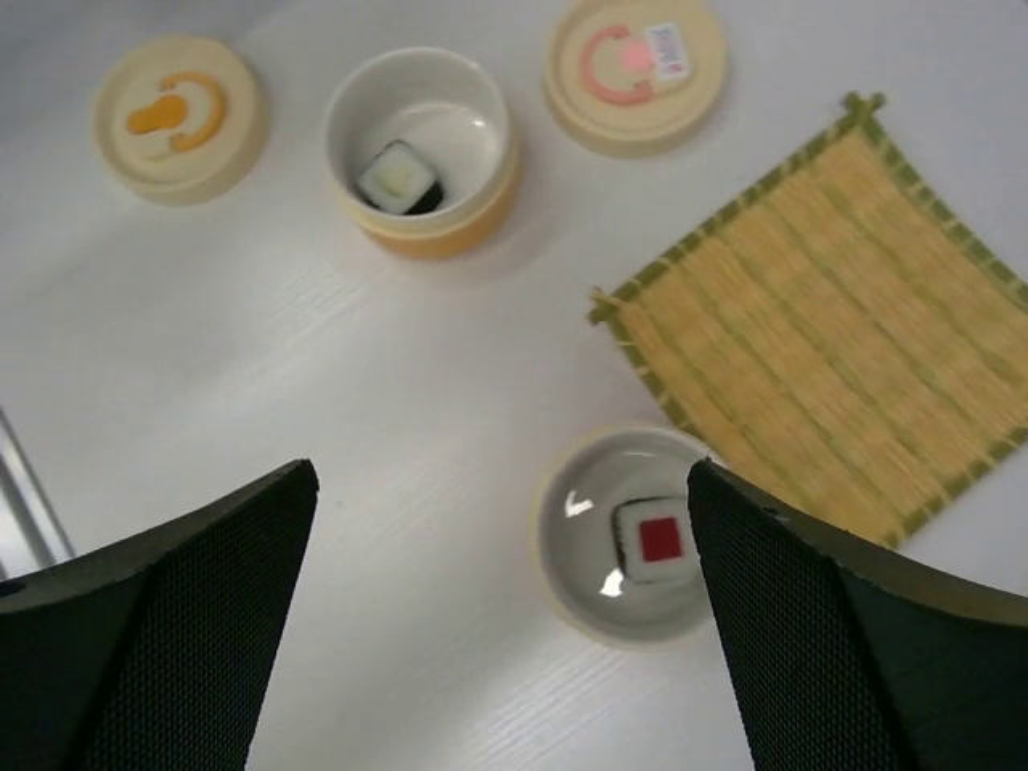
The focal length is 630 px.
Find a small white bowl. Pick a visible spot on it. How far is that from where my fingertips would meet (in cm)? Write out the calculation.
Where the fingertips would meet: at (498, 476), depth ≈ 14.9 cm
Small white bowl: at (426, 97), depth ≈ 40.1 cm
Ahead = object depth − fingertip depth = 40.1 − 14.9 = 25.2 cm
Right of the fingertips ≈ -5.2 cm
Down from the fingertips ≈ -20.8 cm
Total distance = √(ahead² + right² + down²) = √(25.2² + (-5.2)² + (-20.8)²) = 33.1 cm
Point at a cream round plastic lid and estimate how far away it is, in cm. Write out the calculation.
Pixel: (180, 111)
Edge pixels: (120, 180), (241, 59)
Size in pixels = √((241 − 120)² + (180 − 59)²) = 171 px
Real size ≈ 11.3 cm
Depth = focal length × real size / size in pixels = 630 × 11.3 / 171 = 41.6 cm
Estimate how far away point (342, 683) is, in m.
0.36
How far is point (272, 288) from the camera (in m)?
0.41
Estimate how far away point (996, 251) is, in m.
0.38
